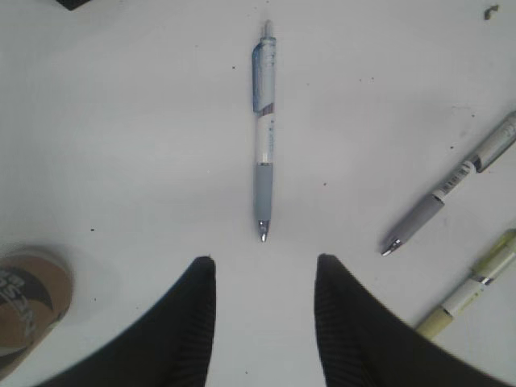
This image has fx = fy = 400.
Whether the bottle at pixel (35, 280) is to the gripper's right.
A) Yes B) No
B) No
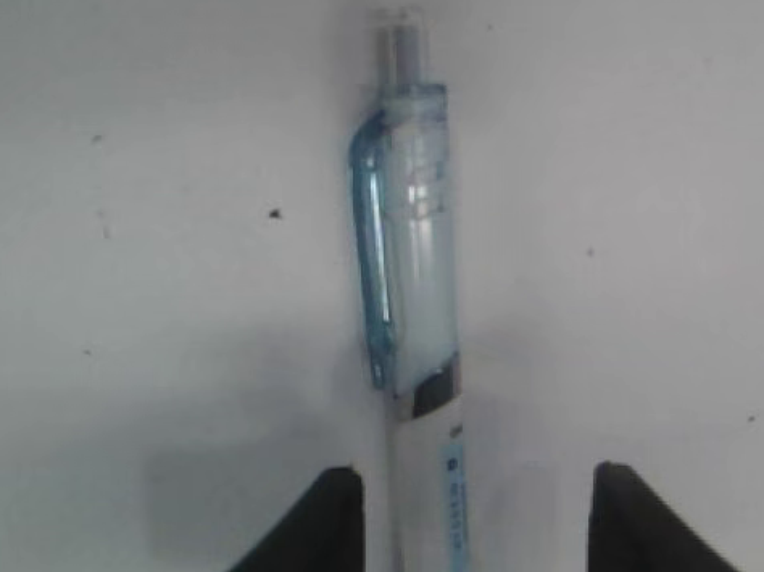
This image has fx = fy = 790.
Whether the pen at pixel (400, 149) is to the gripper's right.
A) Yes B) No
B) No
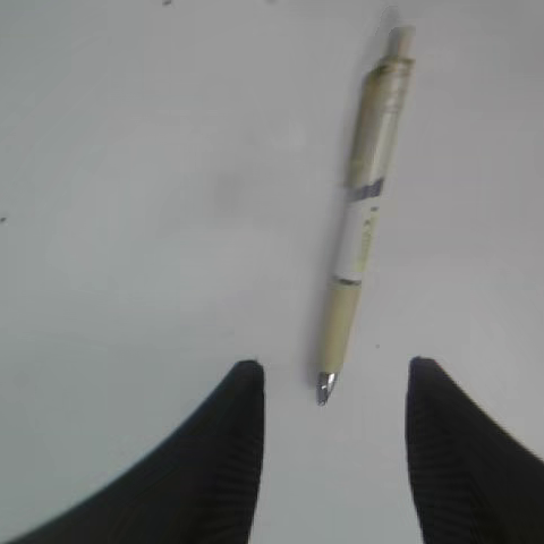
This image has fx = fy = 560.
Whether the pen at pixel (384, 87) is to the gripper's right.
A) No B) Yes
B) Yes
